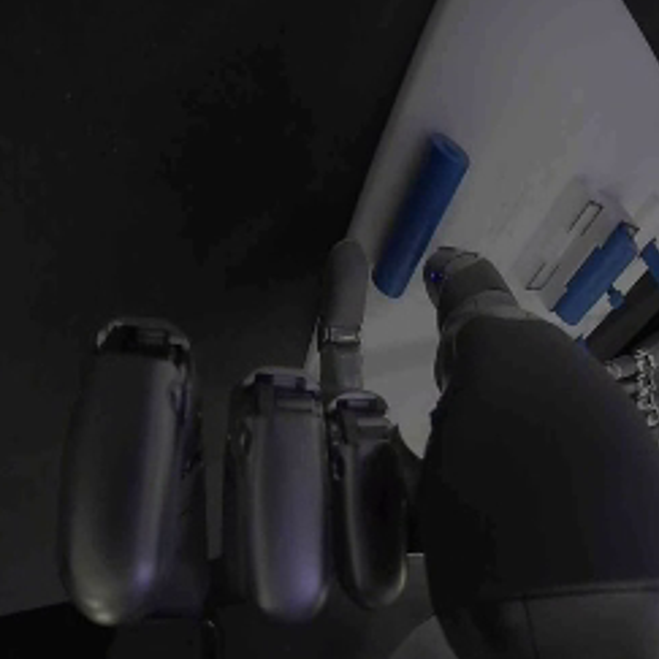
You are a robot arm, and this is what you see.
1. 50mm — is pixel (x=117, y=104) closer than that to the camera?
no
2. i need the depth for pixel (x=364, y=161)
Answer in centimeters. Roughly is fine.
Looks like 11cm.
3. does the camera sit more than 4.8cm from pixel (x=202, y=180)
yes
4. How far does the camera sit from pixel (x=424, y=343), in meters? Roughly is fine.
Depth: 0.19m.
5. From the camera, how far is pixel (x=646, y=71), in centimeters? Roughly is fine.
Close to 10cm.
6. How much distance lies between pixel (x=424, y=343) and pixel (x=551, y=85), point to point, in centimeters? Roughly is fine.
I get 12cm.
